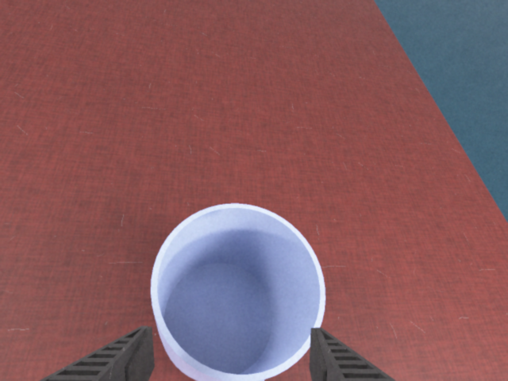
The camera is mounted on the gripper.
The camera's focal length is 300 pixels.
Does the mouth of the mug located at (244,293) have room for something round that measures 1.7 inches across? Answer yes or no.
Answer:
Yes.
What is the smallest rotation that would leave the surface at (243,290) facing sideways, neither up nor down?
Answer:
90 degrees.
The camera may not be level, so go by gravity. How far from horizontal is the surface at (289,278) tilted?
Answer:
89 degrees.
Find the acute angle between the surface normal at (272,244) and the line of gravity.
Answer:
89 degrees.
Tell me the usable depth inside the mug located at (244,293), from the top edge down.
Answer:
3.5 inches.
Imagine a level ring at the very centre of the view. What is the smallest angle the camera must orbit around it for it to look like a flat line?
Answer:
53 degrees.
